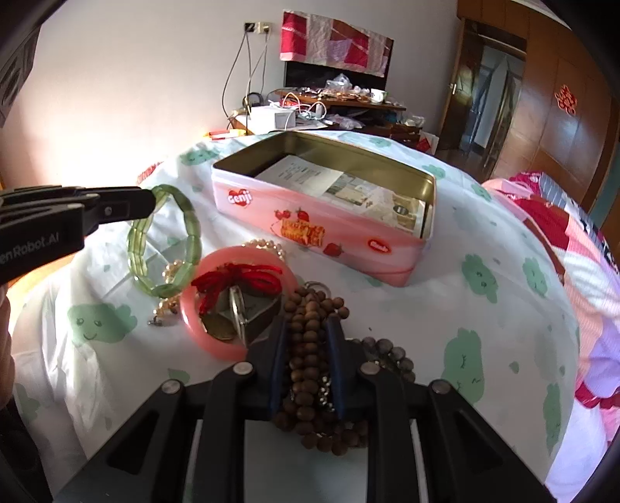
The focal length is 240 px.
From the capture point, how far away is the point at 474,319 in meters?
0.152

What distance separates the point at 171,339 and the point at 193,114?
4.730 feet

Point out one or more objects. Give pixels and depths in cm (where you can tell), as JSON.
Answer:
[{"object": "green bracelet", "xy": [167, 240]}, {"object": "wooden beads", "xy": [310, 341], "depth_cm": 10.3}]

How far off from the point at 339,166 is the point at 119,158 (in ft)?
4.629

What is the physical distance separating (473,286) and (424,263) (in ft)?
0.179

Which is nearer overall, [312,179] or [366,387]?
[366,387]

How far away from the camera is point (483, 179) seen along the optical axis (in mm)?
2317

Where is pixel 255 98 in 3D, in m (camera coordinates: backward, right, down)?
(-1.198, -0.293, -1.028)

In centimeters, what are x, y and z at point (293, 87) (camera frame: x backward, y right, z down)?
(-116.8, -6.0, -108.6)

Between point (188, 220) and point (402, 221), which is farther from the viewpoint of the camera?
point (402, 221)

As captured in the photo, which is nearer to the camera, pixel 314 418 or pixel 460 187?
pixel 314 418

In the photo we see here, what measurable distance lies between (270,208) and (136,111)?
1378 mm

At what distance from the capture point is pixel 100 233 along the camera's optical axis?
0.565 ft

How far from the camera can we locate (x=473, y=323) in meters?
0.150

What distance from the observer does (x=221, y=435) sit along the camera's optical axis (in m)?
0.045

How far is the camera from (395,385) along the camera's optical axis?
6.4 cm

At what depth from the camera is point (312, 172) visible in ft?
0.934

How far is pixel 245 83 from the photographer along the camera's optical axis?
3.574 ft
